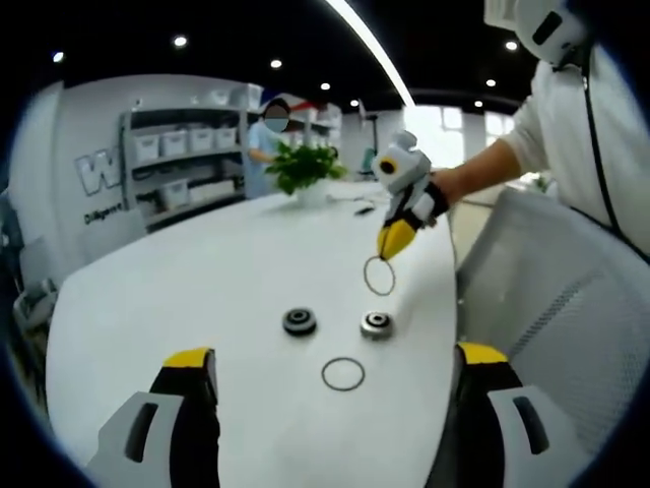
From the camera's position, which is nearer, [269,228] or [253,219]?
[269,228]

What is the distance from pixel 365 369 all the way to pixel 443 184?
0.911 feet

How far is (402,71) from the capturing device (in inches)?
119.41

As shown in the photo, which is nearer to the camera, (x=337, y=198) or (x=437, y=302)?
(x=437, y=302)

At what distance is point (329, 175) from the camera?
921 millimetres

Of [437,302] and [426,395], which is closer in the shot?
[426,395]

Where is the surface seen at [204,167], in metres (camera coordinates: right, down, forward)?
(-1.716, -1.116, 2.426)

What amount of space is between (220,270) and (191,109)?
2.23 meters

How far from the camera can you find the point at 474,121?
142.70 inches

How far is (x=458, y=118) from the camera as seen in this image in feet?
12.47

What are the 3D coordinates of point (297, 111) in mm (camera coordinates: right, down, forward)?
(-628, -2551, 3383)

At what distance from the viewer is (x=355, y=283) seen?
0.36 meters

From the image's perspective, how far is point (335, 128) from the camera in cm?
439.8

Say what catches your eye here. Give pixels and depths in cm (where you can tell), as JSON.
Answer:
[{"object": "potted plant", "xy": [306, 167], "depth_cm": 86.9}, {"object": "wheels", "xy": [300, 320], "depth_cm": 25.2}, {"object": "flat ring", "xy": [343, 373]}]

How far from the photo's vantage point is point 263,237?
61.4 cm

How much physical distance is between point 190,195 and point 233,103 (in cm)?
134.1

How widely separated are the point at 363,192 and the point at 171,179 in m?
2.36

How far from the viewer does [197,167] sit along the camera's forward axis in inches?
91.91
